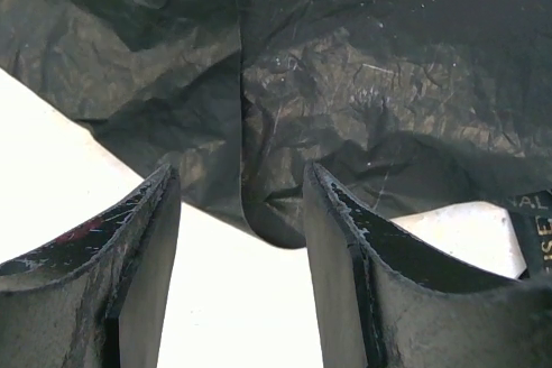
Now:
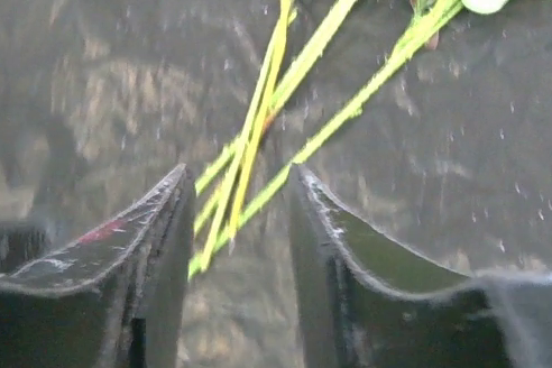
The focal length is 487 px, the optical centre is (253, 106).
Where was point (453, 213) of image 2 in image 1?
[346, 1]
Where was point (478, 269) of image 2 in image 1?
[360, 48]
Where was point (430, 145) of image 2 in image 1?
out of view
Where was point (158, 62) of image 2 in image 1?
out of view
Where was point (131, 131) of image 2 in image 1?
out of view
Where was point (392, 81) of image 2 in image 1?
out of view
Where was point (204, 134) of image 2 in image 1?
out of view
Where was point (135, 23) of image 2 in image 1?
out of view
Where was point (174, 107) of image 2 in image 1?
out of view
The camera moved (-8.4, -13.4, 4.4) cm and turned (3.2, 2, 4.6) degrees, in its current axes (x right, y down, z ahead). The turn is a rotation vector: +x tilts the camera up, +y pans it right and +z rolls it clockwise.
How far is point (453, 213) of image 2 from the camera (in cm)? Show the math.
Match in image 1: (346, 1)
Lens distortion: small
Corrected for the turn = (346, 1) rotated by (-3.2, -2, -4.6) degrees = (320, 23)
Shift in y = 23 - 213 = -190 px
Pixels from centre = 23 - 106 = -83 px
Depth = (focal length × move down - pixels from centre × move ahead) / shift = (487 × (-13.4) - (-83) × 4.4) / (-190) = (-6525.8 - (-365.2)) / (-190) = -6160.6 / (-190) = 32.4 cm
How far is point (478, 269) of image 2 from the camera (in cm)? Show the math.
Match in image 1: (360, 48)
Lens distortion: small
Corrected for the turn = (360, 48) rotated by (-3.2, -2, -4.6) degrees = (338, 68)
Shift in y = 68 - 269 = -201 px
Pixels from centre = 68 - 106 = -38 px
Depth = (focal length × move down - pixels from centre × move ahead) / shift = (487 × (-13.4) - (-38) × 4.4) / (-201) = (-6525.8 - (-167.2)) / (-201) = -6358.6 / (-201) = 31.6 cm
